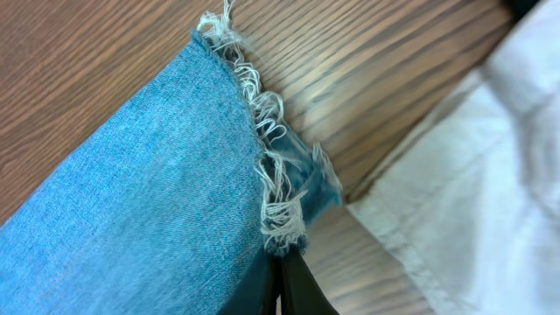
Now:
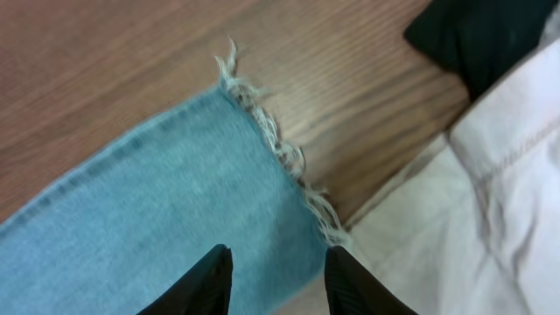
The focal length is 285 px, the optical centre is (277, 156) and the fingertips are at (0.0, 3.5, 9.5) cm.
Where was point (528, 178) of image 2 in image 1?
out of view
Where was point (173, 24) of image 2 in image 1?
out of view
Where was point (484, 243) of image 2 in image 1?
[527, 188]
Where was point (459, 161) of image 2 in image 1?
[497, 97]
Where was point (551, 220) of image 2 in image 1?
out of view
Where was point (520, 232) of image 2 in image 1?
out of view
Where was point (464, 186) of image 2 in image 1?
[502, 125]
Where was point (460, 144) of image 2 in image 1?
[499, 76]
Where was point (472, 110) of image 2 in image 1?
[516, 33]
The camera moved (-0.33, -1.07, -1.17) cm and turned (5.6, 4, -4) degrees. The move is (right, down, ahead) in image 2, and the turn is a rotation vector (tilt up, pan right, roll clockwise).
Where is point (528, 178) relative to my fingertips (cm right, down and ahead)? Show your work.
Match in image 1: out of view, so can't triangulate
Depth ≈ 12.8 cm
Right of the camera = (x − centre x) × depth / focal length = (528 − 277) × 12.8 / 285 = 11.3 cm
Down from the camera = (y − centre y) × depth / focal length = (178 − 156) × 12.8 / 285 = 1.0 cm
From the fingertips = (right, down, depth) − fingertips = (11.3, 1.0, 12.8) − (0.0, 3.5, 9.5) = (11.3, -2.5, 3.3) cm
If I closed now, would that point be between the fingertips? no
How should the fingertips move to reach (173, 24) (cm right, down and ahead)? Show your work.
Match in image 1: out of view, so can't triangulate
Depth ≈ 19.0 cm
Right of the camera = (x − centre x) × depth / focal length = (173 − 277) × 19.0 / 285 = -6.9 cm
Down from the camera = (y − centre y) × depth / focal length = (24 − 156) × 19.0 / 285 = -8.8 cm
From the fingertips = (right, down, depth) − fingertips = (-6.9, -8.8, 19.0) − (0.0, 3.5, 9.5) = (-6.9, -12.3, 9.5) cm
If I closed now, would that point be between the fingertips? no
